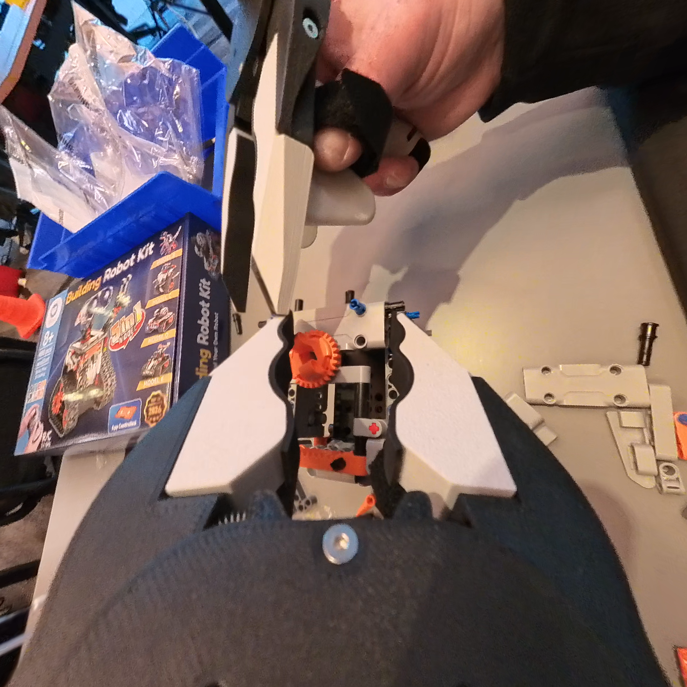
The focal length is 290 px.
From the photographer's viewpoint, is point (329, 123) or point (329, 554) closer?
point (329, 554)

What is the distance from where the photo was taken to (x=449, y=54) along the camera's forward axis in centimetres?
13.1

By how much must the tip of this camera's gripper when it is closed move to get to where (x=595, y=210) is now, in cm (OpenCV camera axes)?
(16.6, -7.2, 3.8)

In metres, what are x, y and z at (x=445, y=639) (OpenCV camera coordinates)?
(0.014, 0.041, 0.040)

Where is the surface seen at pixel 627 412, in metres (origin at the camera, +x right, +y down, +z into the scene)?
(0.154, 0.037, 0.156)

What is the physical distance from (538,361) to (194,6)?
3.761m

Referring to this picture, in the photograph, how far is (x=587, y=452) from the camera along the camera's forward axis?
6.50 inches

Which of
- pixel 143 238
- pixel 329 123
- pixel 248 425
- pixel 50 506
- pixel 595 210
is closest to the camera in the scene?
pixel 248 425

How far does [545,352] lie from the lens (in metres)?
0.185

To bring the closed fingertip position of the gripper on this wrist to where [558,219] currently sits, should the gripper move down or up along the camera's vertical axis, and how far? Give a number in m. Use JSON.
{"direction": "up", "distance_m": 0.070}

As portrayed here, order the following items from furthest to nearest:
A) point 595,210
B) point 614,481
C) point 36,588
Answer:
point 36,588
point 595,210
point 614,481

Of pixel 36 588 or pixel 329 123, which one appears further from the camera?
pixel 36 588

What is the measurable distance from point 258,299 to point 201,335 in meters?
0.069

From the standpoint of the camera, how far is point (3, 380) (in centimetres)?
94.7

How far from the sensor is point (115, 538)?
54mm

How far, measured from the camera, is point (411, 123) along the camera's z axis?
0.546 feet

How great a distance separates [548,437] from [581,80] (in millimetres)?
196

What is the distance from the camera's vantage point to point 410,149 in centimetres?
17.1

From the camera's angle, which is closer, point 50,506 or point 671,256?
point 671,256

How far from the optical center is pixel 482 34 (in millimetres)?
131

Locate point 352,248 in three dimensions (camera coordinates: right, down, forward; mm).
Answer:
(9, -90, 273)

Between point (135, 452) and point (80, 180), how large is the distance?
378 mm

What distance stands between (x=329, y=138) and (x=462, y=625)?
145 millimetres

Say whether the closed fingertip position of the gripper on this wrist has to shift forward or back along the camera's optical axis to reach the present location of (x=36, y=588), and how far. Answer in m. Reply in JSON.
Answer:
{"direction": "forward", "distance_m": 0.229}

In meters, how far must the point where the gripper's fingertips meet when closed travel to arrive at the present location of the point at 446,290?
0.110

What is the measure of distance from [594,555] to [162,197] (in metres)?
0.374

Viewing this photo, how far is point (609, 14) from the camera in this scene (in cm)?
12.8
